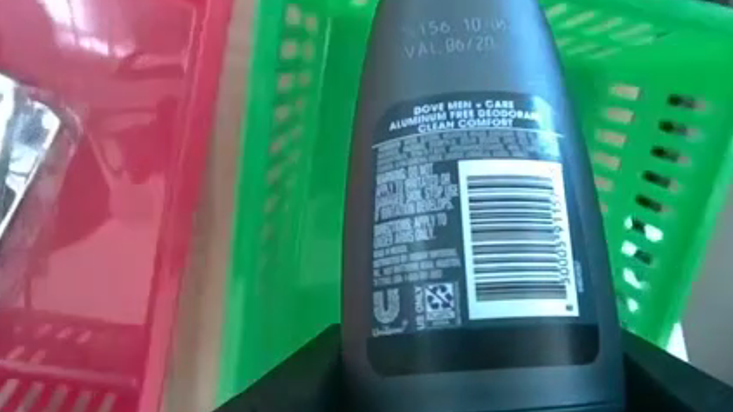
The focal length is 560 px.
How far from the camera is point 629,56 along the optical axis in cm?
14.8

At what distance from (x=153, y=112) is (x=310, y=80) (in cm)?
4.8

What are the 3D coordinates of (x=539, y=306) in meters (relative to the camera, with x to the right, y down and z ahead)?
(0.023, 0.013, 0.072)

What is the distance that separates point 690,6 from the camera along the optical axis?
0.393ft

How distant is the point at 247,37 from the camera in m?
0.169

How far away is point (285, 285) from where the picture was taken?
17.5 cm

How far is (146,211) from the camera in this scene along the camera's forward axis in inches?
7.00

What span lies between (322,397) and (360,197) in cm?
3.0

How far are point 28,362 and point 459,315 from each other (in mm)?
167

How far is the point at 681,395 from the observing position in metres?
0.069

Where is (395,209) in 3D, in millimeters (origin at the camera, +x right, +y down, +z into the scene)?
(4, 1, 81)

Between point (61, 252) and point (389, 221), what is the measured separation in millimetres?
136

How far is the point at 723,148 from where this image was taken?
0.129 metres

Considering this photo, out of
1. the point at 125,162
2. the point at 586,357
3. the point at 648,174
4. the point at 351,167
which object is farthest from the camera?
the point at 125,162

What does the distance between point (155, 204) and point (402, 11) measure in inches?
4.50

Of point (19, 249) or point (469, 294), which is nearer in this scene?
point (469, 294)

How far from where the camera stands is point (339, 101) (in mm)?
173

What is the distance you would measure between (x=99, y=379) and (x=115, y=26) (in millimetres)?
108

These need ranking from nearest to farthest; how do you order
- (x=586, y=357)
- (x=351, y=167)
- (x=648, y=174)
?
(x=586, y=357)
(x=351, y=167)
(x=648, y=174)

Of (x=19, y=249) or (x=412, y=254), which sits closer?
(x=412, y=254)

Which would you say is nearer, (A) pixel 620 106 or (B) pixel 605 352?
(B) pixel 605 352

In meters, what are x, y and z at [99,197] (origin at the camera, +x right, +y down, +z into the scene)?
(-0.078, -0.002, 0.176)

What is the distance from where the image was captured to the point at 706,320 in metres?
1.160
